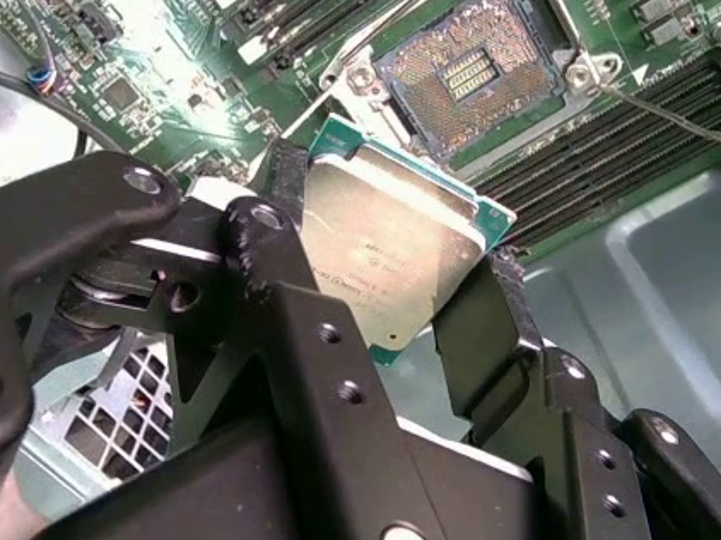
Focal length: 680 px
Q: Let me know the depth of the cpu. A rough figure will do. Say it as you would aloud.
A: one hundred forty-six millimetres
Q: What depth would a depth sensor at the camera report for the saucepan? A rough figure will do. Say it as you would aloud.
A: no saucepan in view
